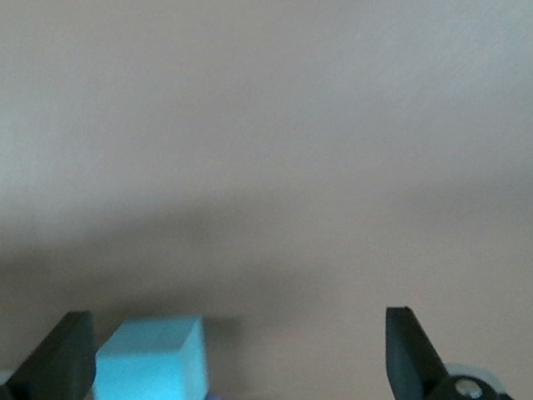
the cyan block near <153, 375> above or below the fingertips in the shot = below
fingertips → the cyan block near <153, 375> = 18.3 centimetres
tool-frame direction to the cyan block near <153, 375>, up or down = down
